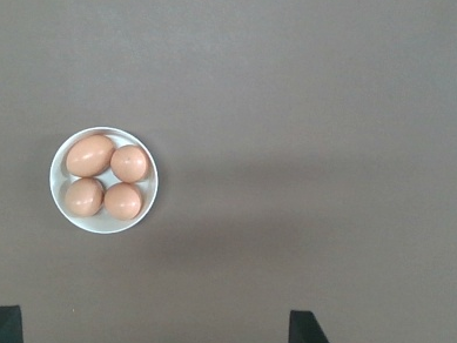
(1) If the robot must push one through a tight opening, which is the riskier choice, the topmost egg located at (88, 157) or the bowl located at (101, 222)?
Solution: the bowl
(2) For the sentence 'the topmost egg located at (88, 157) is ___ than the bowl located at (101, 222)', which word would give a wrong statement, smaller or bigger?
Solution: bigger
